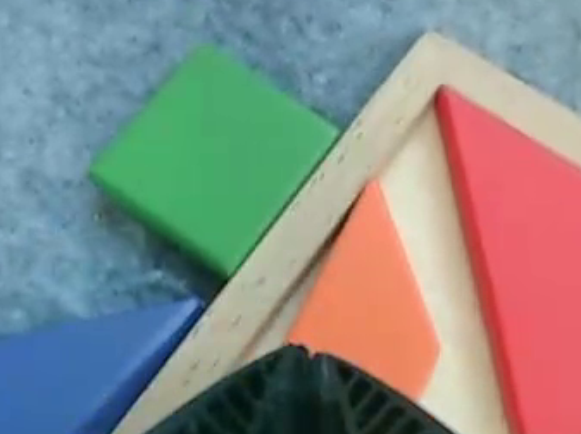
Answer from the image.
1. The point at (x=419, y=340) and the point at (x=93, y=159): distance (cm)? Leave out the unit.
7.5
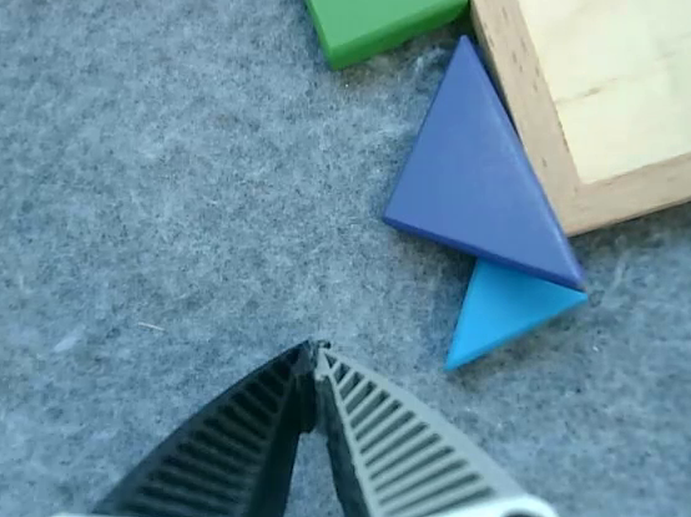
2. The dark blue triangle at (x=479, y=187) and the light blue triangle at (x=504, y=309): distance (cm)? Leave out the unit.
2.7
